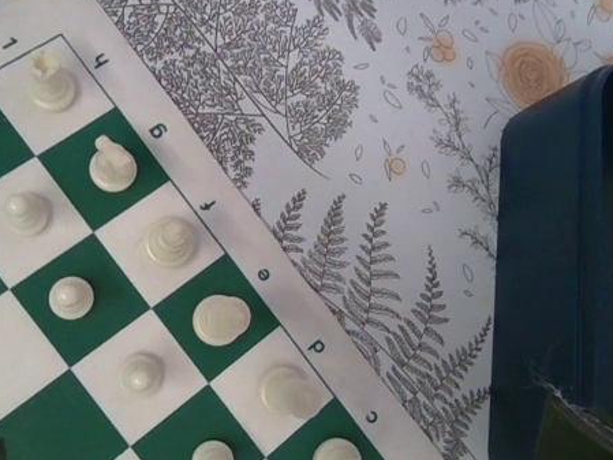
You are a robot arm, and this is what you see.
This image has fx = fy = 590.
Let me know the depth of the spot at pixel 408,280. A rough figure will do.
262 mm
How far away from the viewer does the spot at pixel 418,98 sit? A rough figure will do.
280 mm
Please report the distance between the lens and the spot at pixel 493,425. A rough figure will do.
259 mm
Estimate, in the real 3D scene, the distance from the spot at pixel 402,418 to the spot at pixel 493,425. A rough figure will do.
43 mm
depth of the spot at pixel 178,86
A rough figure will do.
245 mm
